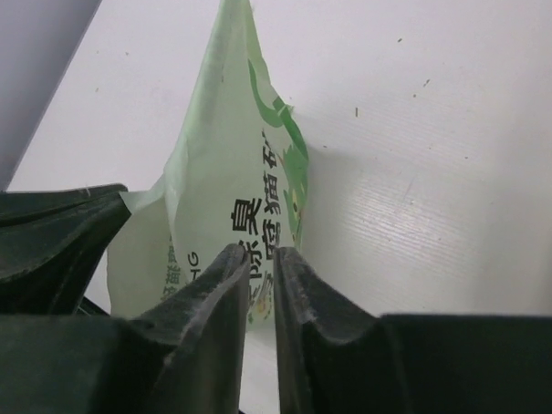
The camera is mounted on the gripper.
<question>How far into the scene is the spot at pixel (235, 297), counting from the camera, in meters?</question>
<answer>Around 0.103 m.</answer>
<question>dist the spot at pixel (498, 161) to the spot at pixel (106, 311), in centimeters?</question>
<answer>Around 47.7 cm.</answer>
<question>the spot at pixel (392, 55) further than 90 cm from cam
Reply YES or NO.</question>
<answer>NO.</answer>
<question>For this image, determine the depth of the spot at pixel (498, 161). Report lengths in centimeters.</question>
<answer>Around 38.1 cm.</answer>
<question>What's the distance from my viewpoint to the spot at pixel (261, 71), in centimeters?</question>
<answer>Around 25.8 cm.</answer>
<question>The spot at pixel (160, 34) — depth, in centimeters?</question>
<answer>Around 55.1 cm.</answer>
